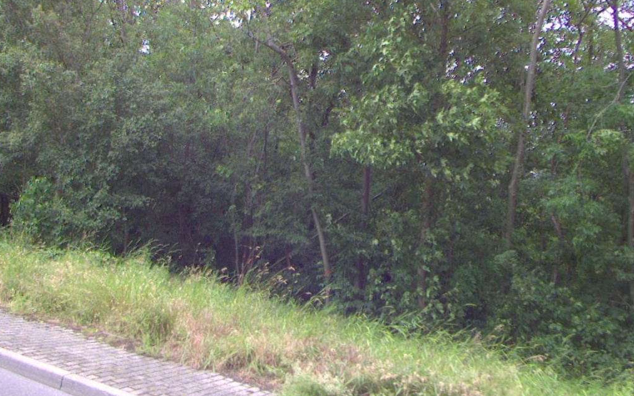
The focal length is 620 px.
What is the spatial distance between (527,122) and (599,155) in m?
2.66

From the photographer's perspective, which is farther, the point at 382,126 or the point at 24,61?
the point at 24,61

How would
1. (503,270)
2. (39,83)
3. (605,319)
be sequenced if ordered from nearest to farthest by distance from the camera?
1. (605,319)
2. (503,270)
3. (39,83)

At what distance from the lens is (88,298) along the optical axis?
7.12 m

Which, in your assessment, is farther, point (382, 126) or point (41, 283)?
point (382, 126)

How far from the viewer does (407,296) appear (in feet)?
37.6

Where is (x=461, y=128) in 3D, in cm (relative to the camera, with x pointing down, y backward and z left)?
(-95, -911, -204)

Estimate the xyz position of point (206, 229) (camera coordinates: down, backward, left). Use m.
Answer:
(0.82, -16.83, 3.08)

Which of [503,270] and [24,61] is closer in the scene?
[503,270]

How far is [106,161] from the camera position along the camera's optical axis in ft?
45.6

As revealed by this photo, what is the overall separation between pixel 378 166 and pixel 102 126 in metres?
6.65

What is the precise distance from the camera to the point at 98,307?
6.99 metres

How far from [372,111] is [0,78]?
29.8 ft

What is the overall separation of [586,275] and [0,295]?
8.67 meters

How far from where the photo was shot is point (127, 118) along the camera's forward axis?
45.7 feet

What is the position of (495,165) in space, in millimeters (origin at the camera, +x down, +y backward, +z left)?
(-454, -9438, -2620)

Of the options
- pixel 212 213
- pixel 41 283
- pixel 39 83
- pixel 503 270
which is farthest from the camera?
pixel 212 213

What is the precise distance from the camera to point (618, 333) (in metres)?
9.94

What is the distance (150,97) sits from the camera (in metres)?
13.7

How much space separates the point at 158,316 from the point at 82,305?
110 centimetres

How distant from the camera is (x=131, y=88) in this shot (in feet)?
45.3

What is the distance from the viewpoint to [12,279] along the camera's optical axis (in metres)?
7.46

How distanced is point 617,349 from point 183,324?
7063mm
